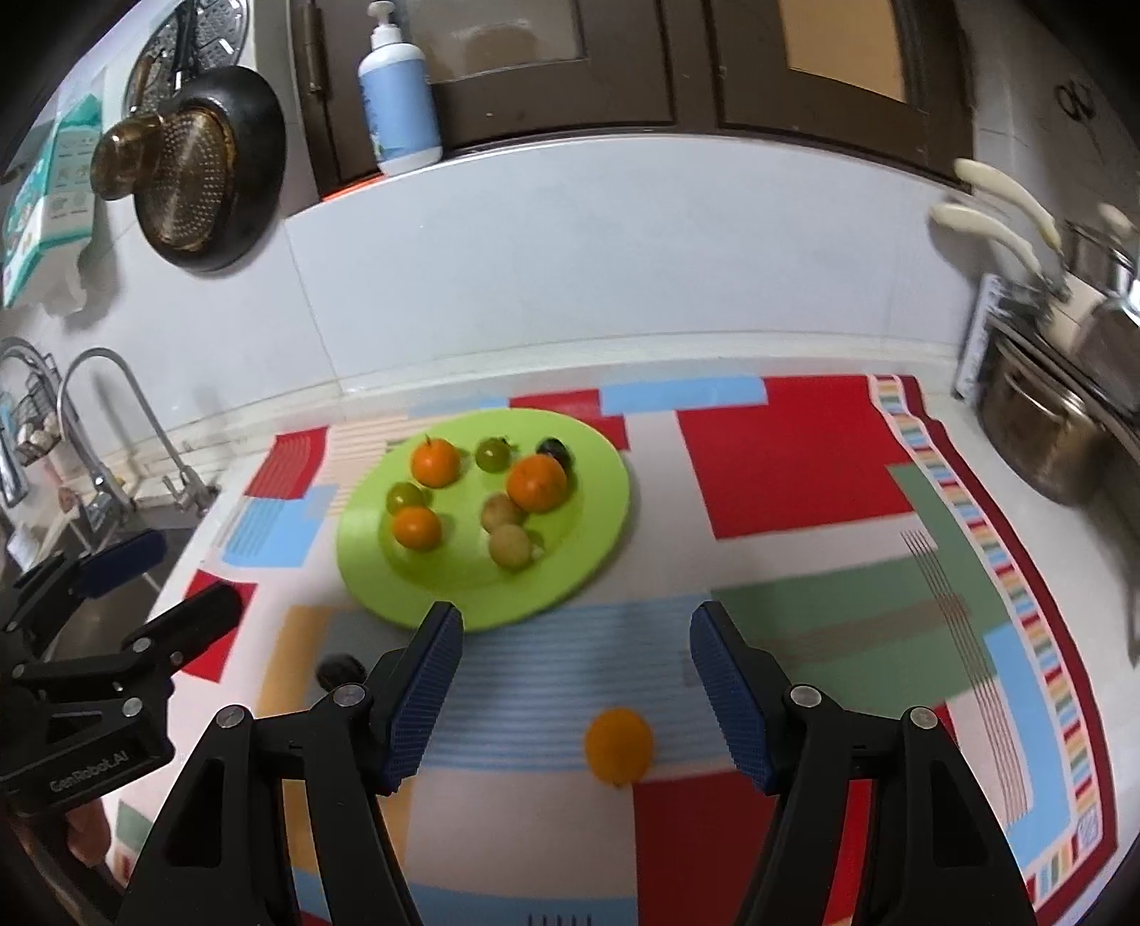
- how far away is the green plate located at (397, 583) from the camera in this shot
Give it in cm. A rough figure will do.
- Looks like 26 cm.
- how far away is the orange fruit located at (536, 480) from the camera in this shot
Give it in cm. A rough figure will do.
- Looks like 29 cm.
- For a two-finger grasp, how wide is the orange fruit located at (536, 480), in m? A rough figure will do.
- Around 0.04 m across.
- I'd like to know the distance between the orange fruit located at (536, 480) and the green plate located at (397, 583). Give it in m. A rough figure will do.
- Roughly 0.11 m.
